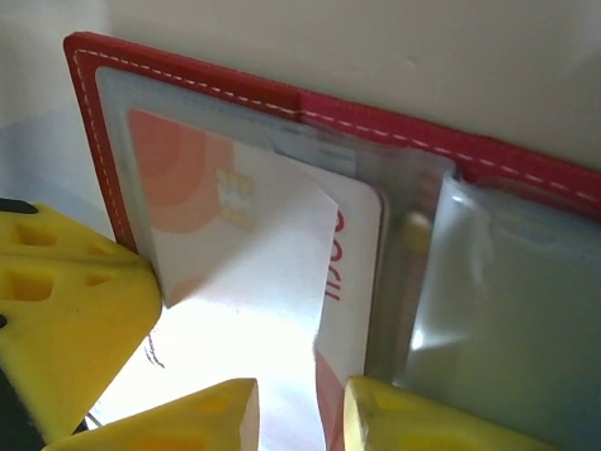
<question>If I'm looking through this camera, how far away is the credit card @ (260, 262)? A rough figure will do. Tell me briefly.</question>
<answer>Maybe 0.09 m.</answer>
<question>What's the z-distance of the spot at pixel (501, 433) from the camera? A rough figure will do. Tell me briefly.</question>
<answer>Maybe 0.07 m.</answer>
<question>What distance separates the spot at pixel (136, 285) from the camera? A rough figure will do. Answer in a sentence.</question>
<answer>It's about 0.12 m away.</answer>
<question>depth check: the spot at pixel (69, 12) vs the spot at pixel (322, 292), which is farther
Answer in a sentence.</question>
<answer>The spot at pixel (69, 12), it's more distant.</answer>
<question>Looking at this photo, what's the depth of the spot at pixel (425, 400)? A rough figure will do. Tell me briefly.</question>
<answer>About 0.08 m.</answer>
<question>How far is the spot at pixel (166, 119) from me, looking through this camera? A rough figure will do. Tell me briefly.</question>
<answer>About 0.09 m.</answer>
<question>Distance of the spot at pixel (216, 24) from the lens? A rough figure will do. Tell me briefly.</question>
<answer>About 0.08 m from the camera.</answer>
